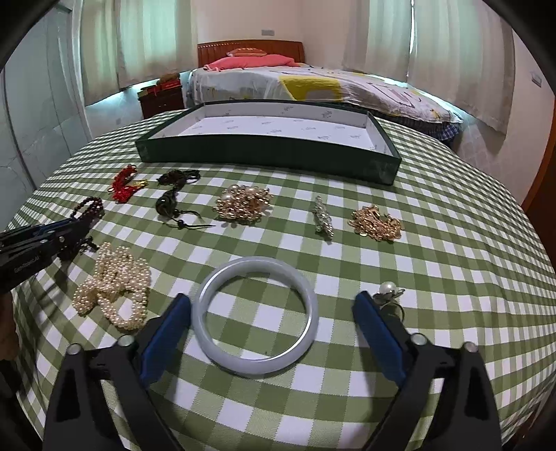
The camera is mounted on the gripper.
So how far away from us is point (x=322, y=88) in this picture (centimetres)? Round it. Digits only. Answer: 52
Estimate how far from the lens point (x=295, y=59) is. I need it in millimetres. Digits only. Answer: 2006
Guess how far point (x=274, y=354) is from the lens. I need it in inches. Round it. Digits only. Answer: 4
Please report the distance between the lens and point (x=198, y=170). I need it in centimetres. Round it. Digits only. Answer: 21
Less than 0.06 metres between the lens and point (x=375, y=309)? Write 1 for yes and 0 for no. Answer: 0
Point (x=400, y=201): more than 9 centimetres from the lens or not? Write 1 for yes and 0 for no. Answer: 1
